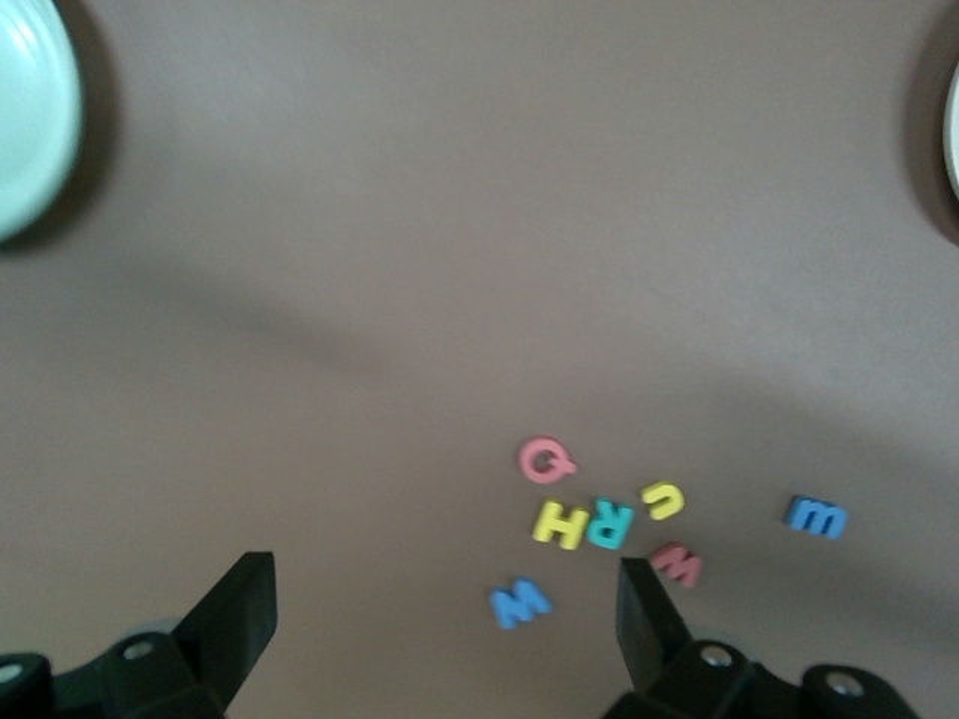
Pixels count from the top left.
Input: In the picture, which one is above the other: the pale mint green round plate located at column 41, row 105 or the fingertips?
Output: The pale mint green round plate located at column 41, row 105.
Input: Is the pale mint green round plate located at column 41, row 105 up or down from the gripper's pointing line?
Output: up
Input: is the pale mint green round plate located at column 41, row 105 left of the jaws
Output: Yes.
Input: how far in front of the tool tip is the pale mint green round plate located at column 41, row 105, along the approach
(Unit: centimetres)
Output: 20.8
